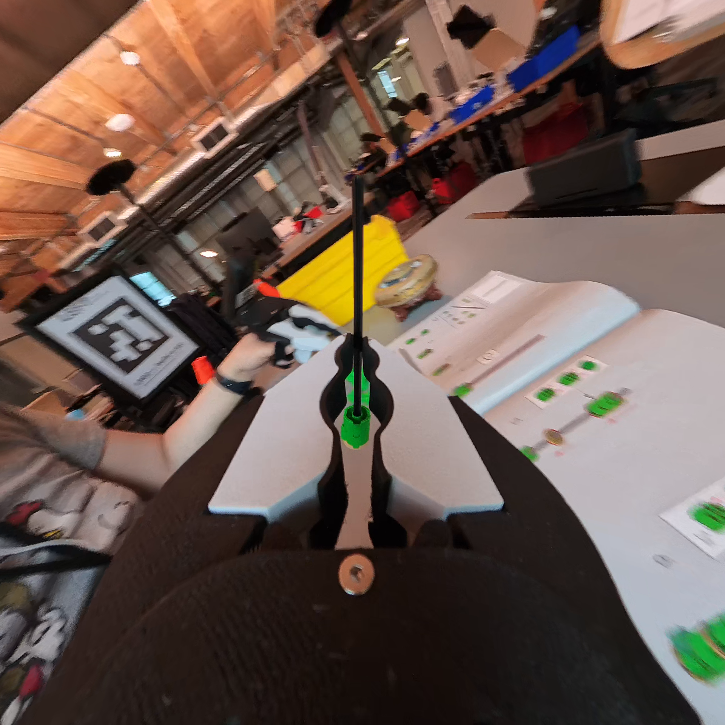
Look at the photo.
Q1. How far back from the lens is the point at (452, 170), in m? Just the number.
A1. 3.60

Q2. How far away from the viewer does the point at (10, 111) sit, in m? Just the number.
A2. 2.09

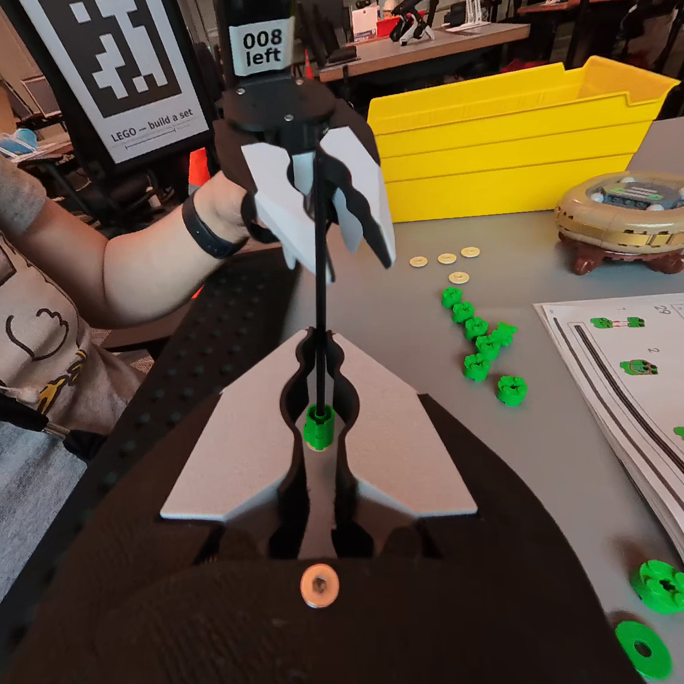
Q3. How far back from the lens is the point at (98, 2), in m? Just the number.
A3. 0.51

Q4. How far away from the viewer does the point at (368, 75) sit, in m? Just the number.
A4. 1.36

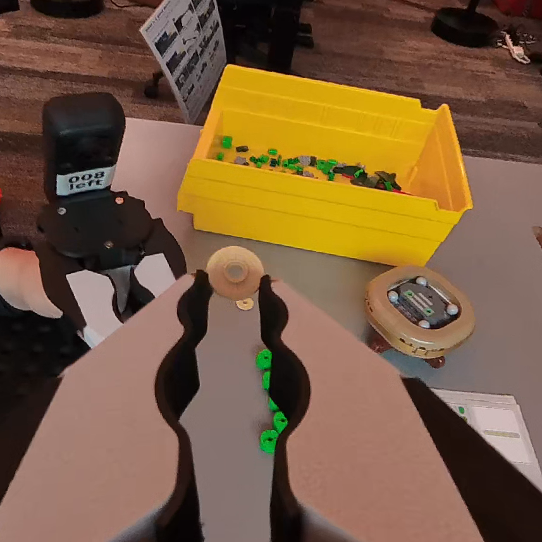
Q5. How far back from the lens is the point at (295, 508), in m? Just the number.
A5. 0.07

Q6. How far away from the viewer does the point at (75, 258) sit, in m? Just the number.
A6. 0.33

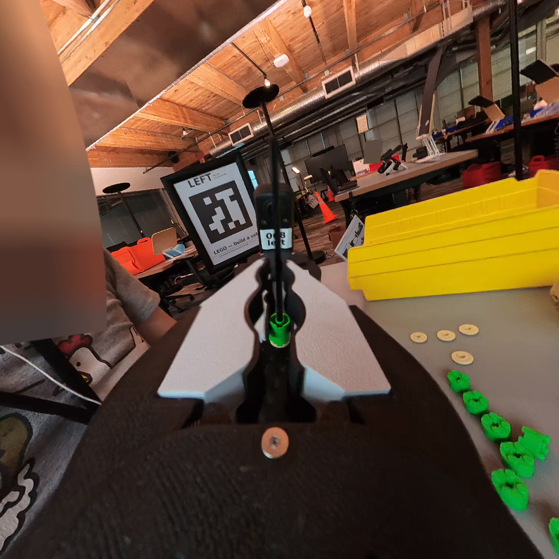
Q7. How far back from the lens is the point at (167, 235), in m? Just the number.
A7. 2.50

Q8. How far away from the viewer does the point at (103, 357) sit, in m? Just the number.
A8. 0.28

